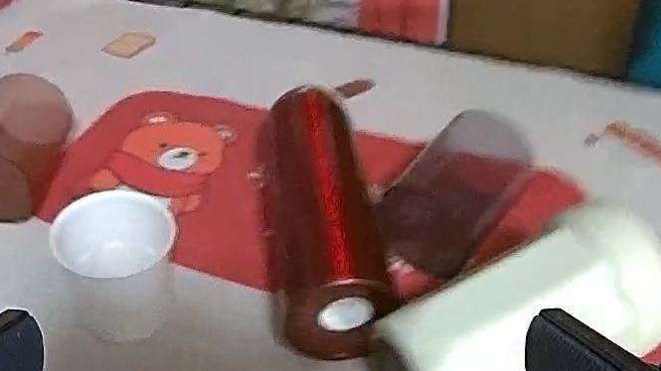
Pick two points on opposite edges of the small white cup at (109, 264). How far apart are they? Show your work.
Physical size ≈ 8.4 cm
Edges: (104, 339), (116, 190)
Apparent size = sqrt((116 - 104)^2 + (339 - 190)^2) = 149 px
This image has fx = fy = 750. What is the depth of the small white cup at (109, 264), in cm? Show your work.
Depth = focal length * physical size / apparent size = 750 * 8.4 / 149 = 42.3 cm
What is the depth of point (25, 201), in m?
0.472
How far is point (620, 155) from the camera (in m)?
0.532
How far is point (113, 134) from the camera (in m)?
0.572
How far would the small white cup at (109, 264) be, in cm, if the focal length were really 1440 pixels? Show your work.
Depth = focal length * physical size / apparent size = 1440 * 8.4 / 149 = 81.2 cm
